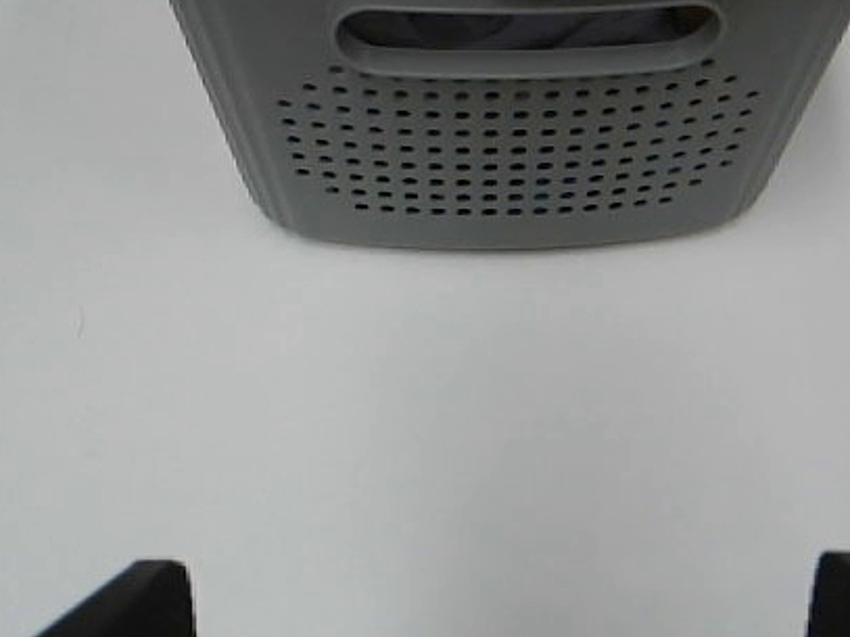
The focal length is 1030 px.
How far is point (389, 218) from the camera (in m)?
0.421
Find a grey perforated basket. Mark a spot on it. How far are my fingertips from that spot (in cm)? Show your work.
Where the fingertips would meet: at (498, 630), depth ≈ 12.1 cm
Grey perforated basket: at (370, 145), depth ≈ 37.5 cm
Forward = object depth − fingertip depth = 37.5 − 12.1 = 25.4 cm
Right of the fingertips ≈ -4.7 cm
Down from the fingertips ≈ -11.0 cm
Straight-line distance = √(forward² + right² + down²) = √(25.4² + (-4.7)² + (-11.0)²) = 28.1 cm
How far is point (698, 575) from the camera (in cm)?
38.9
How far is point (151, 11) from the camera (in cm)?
50.9
